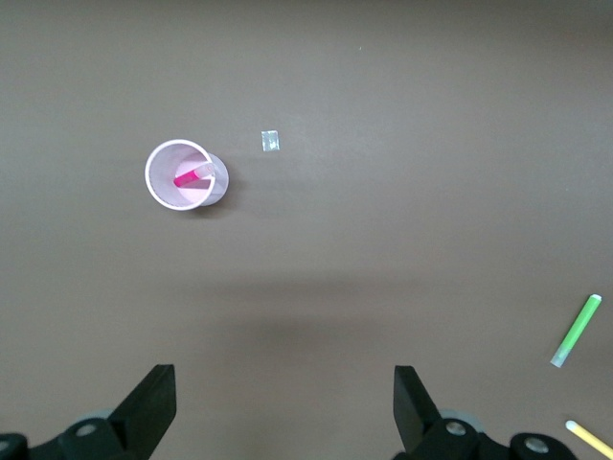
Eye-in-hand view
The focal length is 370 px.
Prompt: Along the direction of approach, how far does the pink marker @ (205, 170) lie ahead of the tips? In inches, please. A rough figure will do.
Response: 13 inches.

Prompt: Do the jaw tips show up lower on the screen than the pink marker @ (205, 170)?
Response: Yes.

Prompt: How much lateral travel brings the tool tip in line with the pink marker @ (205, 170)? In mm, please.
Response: 124 millimetres to the left.

